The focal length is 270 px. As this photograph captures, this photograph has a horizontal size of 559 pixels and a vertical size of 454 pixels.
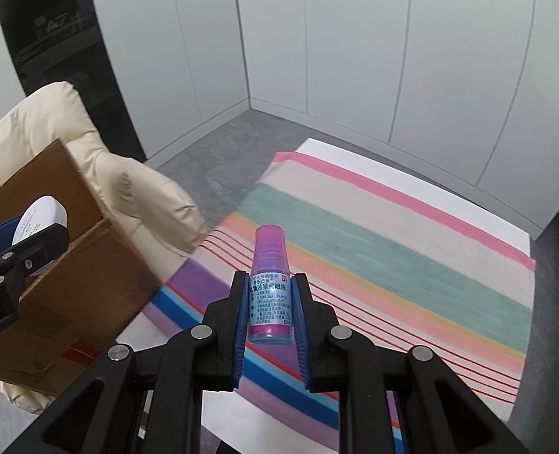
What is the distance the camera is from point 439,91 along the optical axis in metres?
0.825

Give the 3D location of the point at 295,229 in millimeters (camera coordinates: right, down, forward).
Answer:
(25, 4, 424)

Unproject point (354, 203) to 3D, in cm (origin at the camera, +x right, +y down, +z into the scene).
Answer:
(13.0, -4.0, 45.3)

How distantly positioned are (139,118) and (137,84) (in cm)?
16.6

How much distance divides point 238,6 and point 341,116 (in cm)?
83.1

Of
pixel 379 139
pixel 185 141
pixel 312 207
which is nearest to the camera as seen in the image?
pixel 312 207

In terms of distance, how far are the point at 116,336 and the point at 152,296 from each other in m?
0.089

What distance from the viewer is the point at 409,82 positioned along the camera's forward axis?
34.98 inches

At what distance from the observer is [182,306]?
34.7cm

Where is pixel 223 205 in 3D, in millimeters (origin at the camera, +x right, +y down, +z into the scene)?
(-233, -90, 1100)

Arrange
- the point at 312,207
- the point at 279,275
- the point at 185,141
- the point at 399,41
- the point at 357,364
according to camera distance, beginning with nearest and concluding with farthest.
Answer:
the point at 357,364
the point at 279,275
the point at 312,207
the point at 399,41
the point at 185,141

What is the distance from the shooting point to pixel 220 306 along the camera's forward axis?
9.4cm

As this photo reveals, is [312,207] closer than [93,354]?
No

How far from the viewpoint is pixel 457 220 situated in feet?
1.366

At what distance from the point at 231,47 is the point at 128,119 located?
691mm

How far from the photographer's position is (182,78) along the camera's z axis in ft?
3.645

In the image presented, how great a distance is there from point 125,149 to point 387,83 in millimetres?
1208

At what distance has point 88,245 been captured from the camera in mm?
223

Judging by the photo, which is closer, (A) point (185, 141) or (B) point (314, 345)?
(B) point (314, 345)

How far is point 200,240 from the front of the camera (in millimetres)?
433

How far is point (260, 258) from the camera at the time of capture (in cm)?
12.8

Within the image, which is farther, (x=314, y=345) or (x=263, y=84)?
(x=263, y=84)
